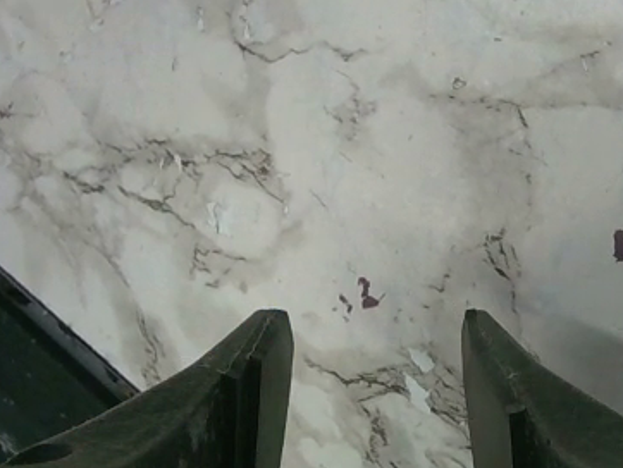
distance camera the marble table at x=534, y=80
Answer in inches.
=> 6.4 inches.
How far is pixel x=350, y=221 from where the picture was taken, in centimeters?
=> 20.6 centimeters.
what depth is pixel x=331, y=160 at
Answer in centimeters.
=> 20.8 centimeters.
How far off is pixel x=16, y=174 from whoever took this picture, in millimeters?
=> 337 millimeters.
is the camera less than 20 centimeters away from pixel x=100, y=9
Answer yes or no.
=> No.
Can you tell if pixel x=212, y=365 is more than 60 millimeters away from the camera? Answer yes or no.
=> Yes.
